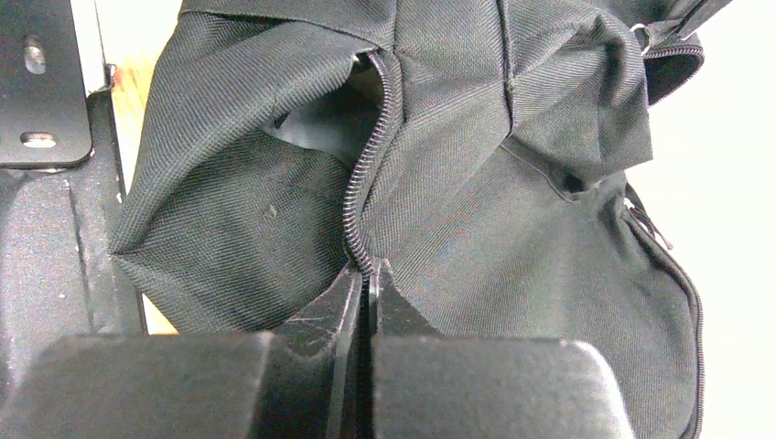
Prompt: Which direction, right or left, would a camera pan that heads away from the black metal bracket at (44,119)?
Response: Right

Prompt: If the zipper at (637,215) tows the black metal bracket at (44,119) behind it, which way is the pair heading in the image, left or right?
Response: Right

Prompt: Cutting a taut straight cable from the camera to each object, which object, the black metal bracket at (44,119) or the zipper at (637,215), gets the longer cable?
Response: The zipper

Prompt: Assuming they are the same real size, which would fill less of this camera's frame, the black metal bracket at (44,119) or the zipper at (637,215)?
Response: The zipper

